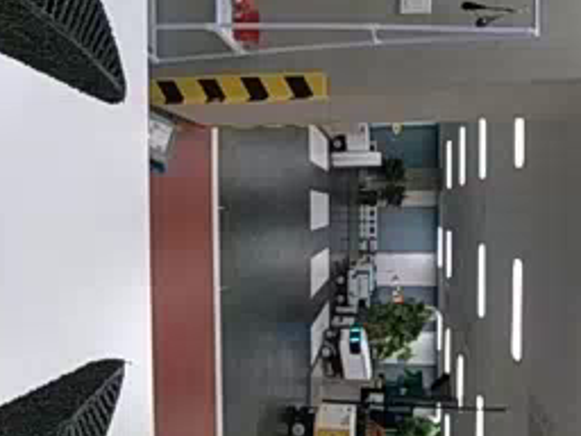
Range to the spot at (x=566, y=212)? -> About 4.38 meters.
Range to the spot at (x=498, y=137)? -> About 7.18 meters.
Range to the spot at (x=346, y=428)? -> About 4.99 meters.
Range to the spot at (x=284, y=355)? -> About 5.14 meters.
Range to the spot at (x=337, y=362)? -> About 7.31 meters.
